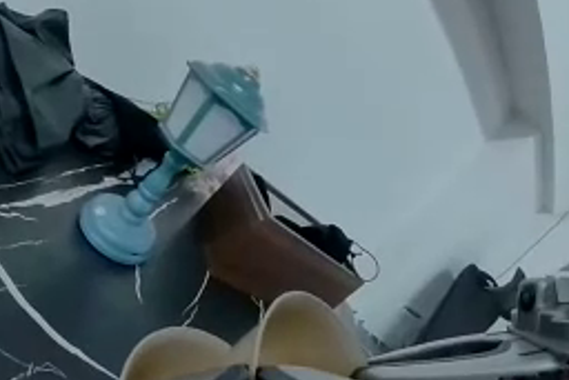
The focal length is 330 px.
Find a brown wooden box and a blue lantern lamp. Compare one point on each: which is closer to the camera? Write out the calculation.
Brown wooden box: at (256, 256), depth ≈ 36.2 cm
Blue lantern lamp: at (218, 110), depth ≈ 22.8 cm
Depths: 22.8 < 36.2
Closer: blue lantern lamp
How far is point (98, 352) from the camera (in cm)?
19.6
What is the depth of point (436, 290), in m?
1.359
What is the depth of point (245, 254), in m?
0.356
